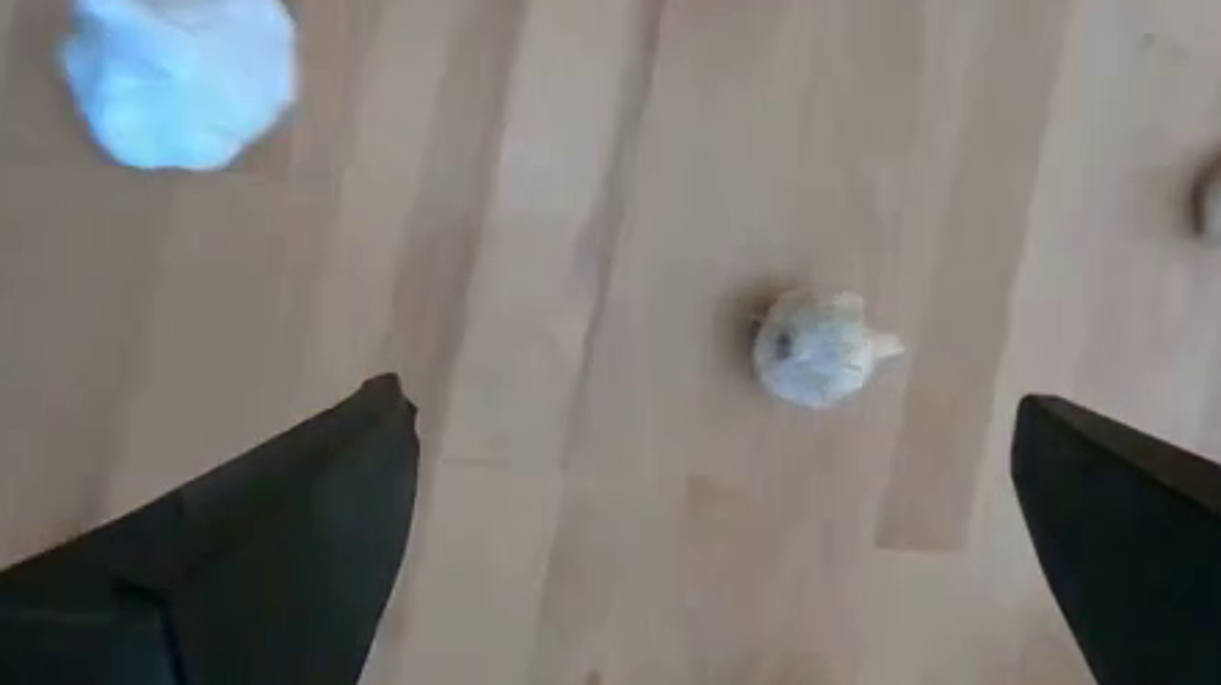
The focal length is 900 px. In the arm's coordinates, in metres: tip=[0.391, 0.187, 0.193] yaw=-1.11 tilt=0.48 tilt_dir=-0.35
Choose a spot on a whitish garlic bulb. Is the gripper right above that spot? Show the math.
Whitish garlic bulb: pixel (816, 349)
Spot straight below the gripper: (466, 308)
Error right in the picture ≈ 0.115 m
Error up in the picture ≈ -0.014 m
Picture right, in the arm's axes = (cos(yaw), sin(yaw)) = (cos(-1.11), sin(-1.11)) = (0.445, -0.896)
Picture up, in the arm's axes = (-sin(yaw), cos(yaw)) = (0.896, 0.445)
Move = error right × picture right + error up × picture up = 0.115 × (0.445, -0.896) + (-0.014) × (0.896, 0.445) = (0.039, -0.109) m
Goal = tip + move = (0.391, 0.187) + (0.039, -0.109) = (0.430, 0.078) m
Distance to move = √(0.039² + (-0.109)²) = 0.116 m
Lined up (within 0.02 m)? 0.116 ≥ 0.02, so no
